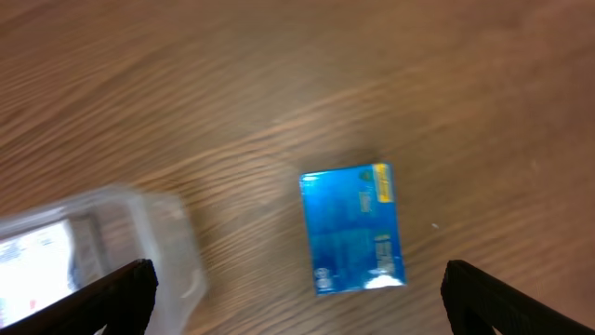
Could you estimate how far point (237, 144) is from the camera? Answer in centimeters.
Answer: 30.9 centimeters.
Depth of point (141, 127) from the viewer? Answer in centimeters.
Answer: 31.4 centimeters.
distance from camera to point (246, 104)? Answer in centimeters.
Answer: 30.9 centimeters.
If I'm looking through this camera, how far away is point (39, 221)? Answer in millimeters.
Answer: 314 millimeters.
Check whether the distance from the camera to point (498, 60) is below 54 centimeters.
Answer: Yes.
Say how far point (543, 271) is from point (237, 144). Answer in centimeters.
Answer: 32.6 centimeters.
